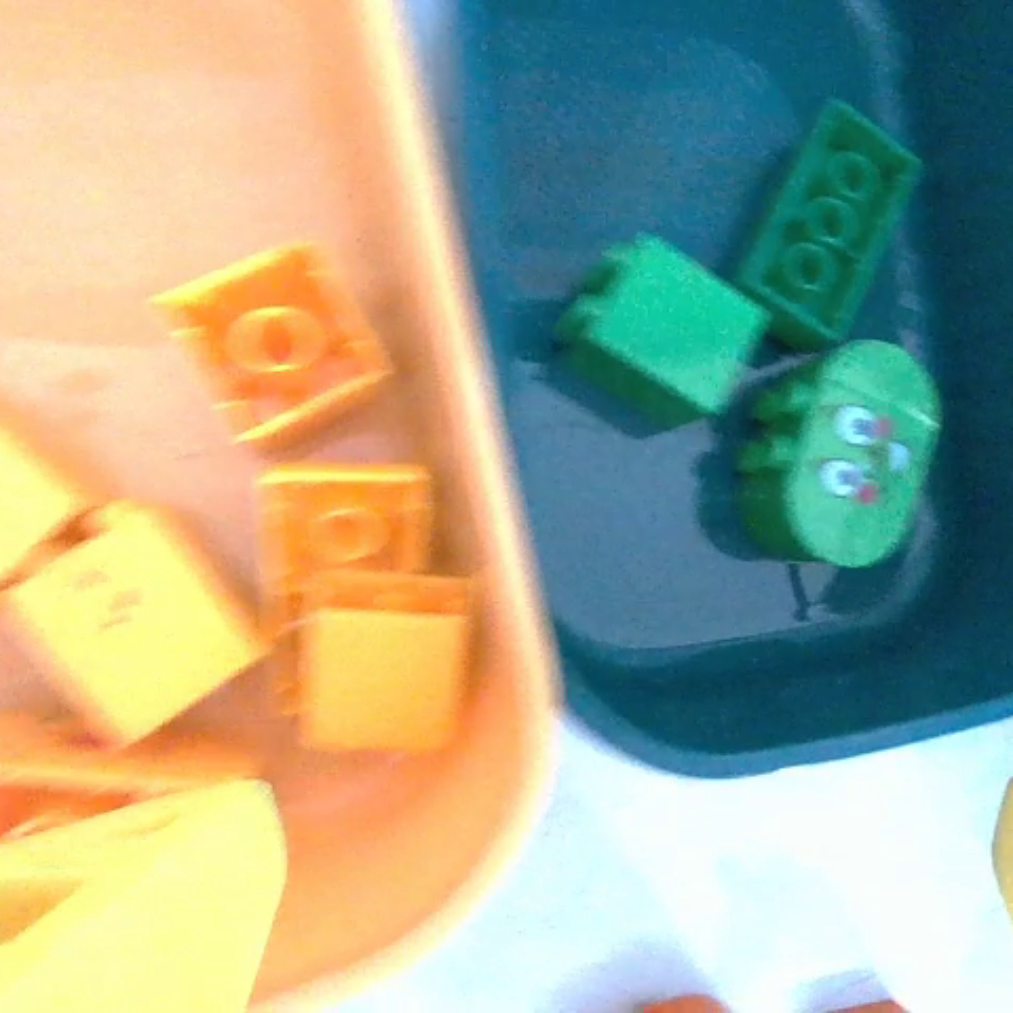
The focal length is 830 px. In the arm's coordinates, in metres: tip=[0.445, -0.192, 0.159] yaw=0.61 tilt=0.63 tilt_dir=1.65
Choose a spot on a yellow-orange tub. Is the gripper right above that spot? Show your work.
Yellow-orange tub: pixel (96, 190)
Going straight down, the gripper lands at: (508, 720)
Gap right in the image: about -0.088 m
Gap up in the image: about 0.120 m
Image right, in the arm's axes = (cos(yaw), sin(yaw)) = (cos(0.61), sin(0.61)) = (0.820, 0.573)
Image up, in the arm's axes = (-sin(yaw), cos(yaw)) = (-0.573, 0.820)
Move = gap right * image right + gap up * image up = -0.088 * (0.820, 0.573) + 0.120 * (-0.573, 0.820) = (-0.141, 0.048) m
New position = tip + move = (0.445, -0.192) + (-0.141, 0.048) = (0.304, -0.144) m
Length of the move = sqrt((-0.141)^2 + 0.048^2) = 0.149 m
Lined up (within 0.02 m)? 0.149 >= 0.02, so no
